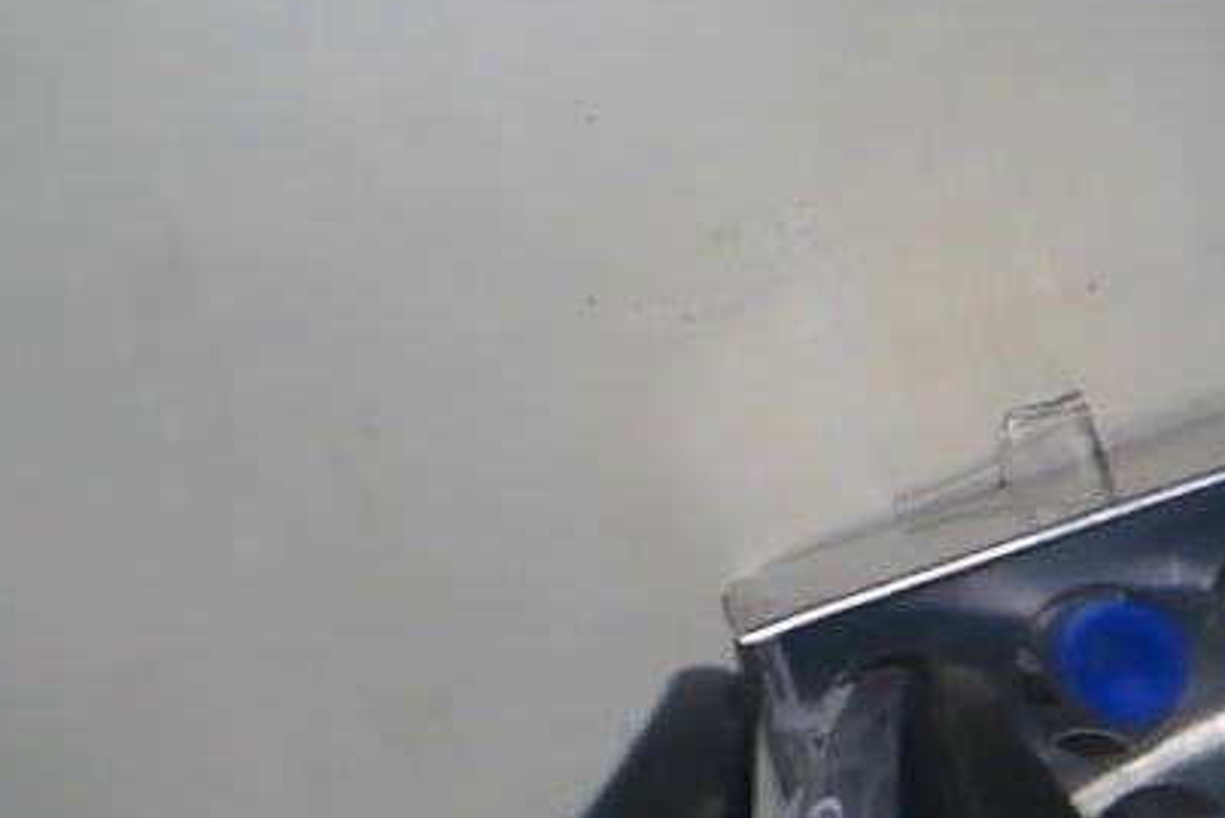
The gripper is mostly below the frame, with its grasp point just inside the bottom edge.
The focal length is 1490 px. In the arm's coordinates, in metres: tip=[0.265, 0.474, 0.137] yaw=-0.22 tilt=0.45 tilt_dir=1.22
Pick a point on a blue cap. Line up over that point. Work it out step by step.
Blue cap: pixel (1123, 655)
Going straight down, the gripper lands at: (792, 688)
Gap right in the picture ≈ 0.031 m
Gap up in the picture ≈ 0.007 m
Picture right, in the arm's axes = (cos(yaw), sin(yaw)) = (cos(-0.22), sin(-0.22)) = (0.976, -0.218)
Picture up, in the arm's axes = (-sin(yaw), cos(yaw)) = (0.218, 0.976)
Move = gap right × picture right + gap up × picture up = 0.031 × (0.976, -0.218) + 0.007 × (0.218, 0.976) = (0.032, 0.000) m
Goal = tip + move = (0.265, 0.474) + (0.032, 0.000) = (0.297, 0.474) m
Length of the move = √(0.032² + 0.000²) = 0.032 m
Lined up already (within 0.02 m)? 0.032 ≥ 0.02, so no
